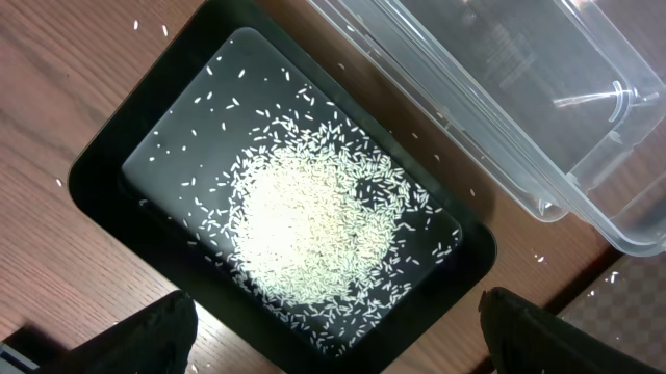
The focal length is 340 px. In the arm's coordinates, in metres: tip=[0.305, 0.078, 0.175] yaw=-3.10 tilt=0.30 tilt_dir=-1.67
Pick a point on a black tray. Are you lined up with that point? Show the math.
Black tray: at (105, 196)
Going straight down, the gripper lands at: (324, 194)
Offset right in the picture ≈ -0.169 m
Offset up in the picture ≈ -0.001 m
Picture right, in the arm's axes = (cos(yaw), sin(yaw)) = (cos(-3.10), sin(-3.10)) = (-0.999, -0.042)
Picture up, in the arm's axes = (-sin(yaw), cos(yaw)) = (0.042, -0.999)
Move = offset right · picture right + offset up · picture up = -0.169 · (-0.999, -0.042) + (-0.001) · (0.042, -0.999) = (0.169, 0.008) m
Target = tip + move = (0.305, 0.078) + (0.169, 0.008) = (0.474, 0.086) m
Distance to move = √(0.169² + 0.008²) = 0.169 m
Lined up (within 0.02 m)? 0.169 ≥ 0.02, so no
